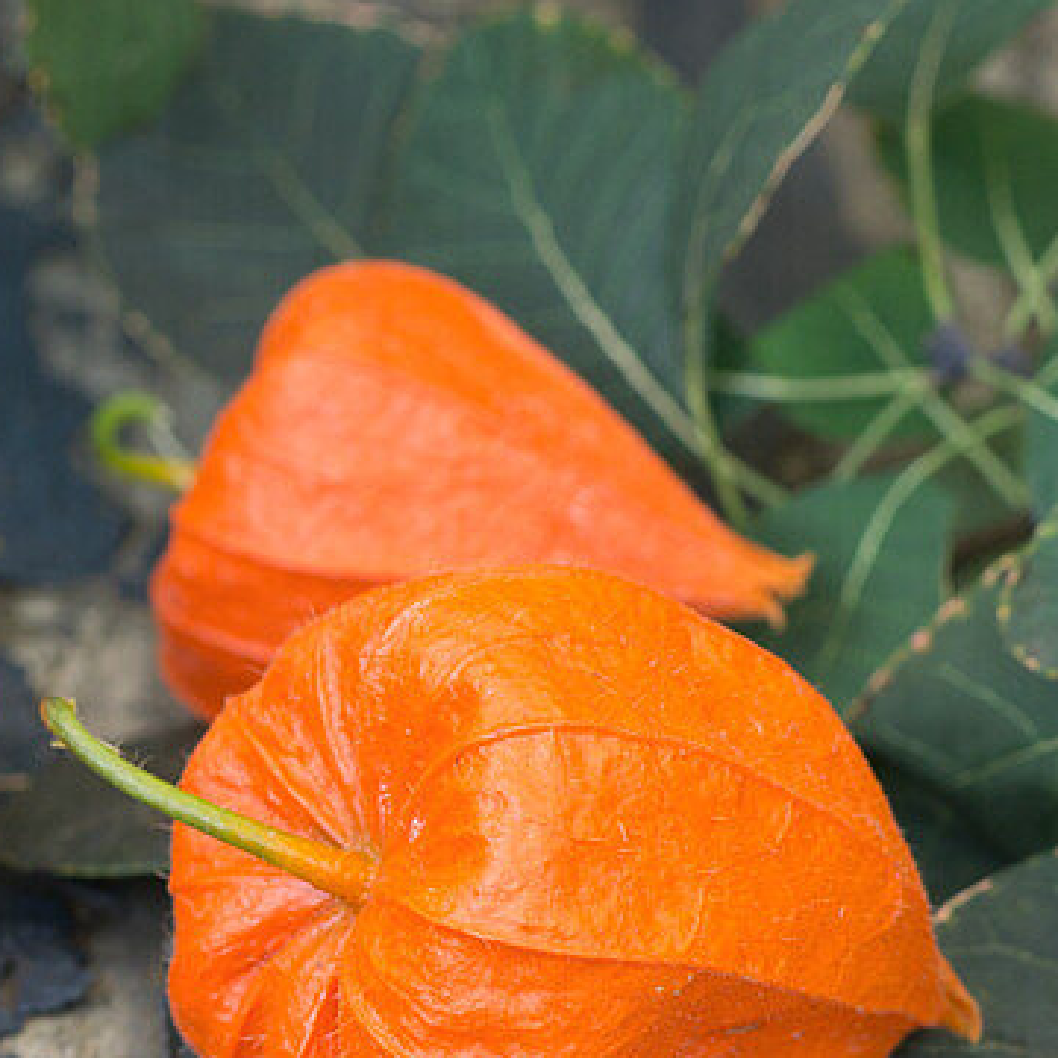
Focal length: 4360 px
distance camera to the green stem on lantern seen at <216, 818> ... 0.28 m
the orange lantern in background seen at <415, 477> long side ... 0.04 m
